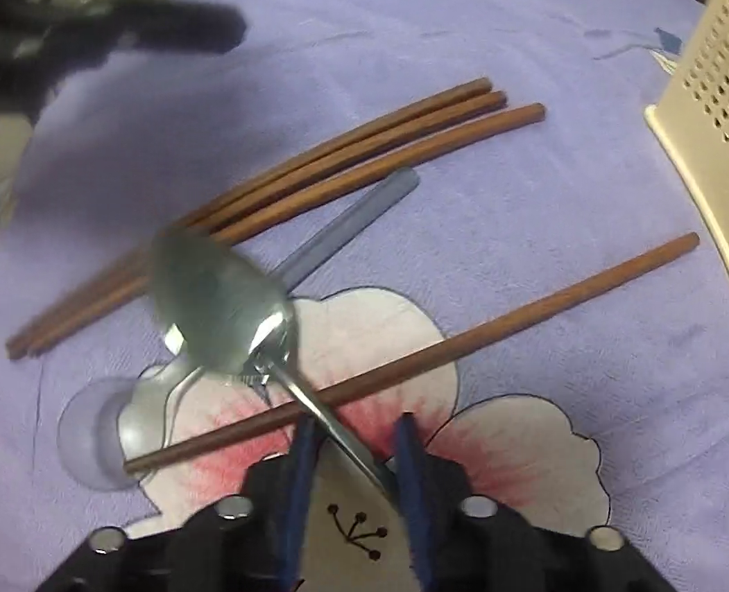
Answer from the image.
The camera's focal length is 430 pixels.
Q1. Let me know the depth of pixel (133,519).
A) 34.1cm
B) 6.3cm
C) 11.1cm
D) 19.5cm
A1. C) 11.1cm

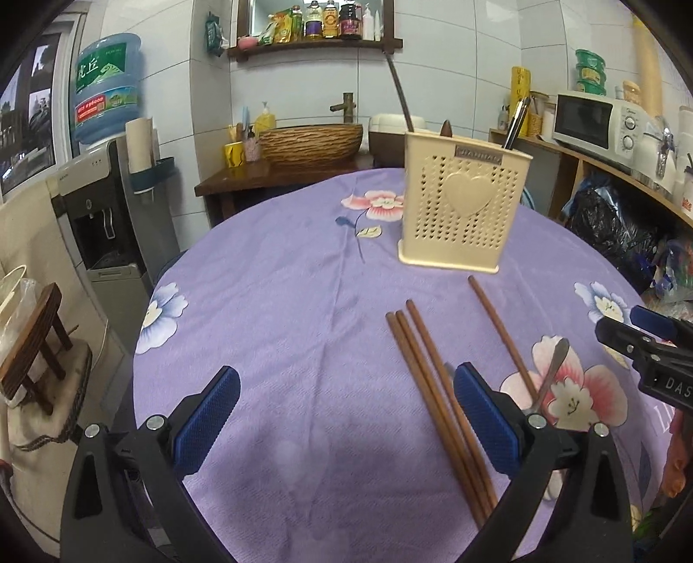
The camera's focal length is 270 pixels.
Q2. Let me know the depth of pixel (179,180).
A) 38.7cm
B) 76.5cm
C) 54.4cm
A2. B) 76.5cm

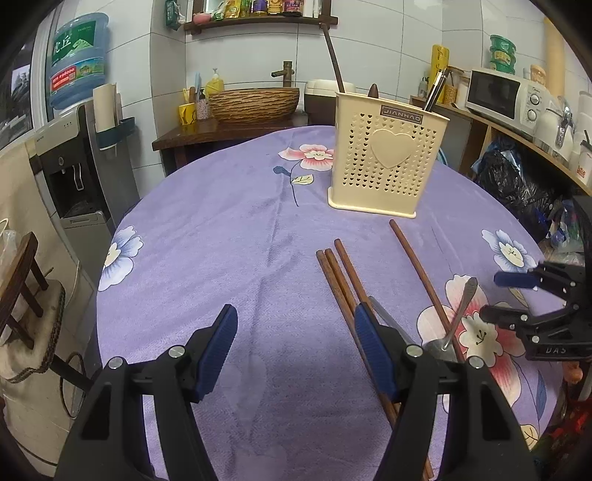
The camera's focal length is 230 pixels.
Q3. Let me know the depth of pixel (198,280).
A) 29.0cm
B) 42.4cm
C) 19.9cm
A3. C) 19.9cm

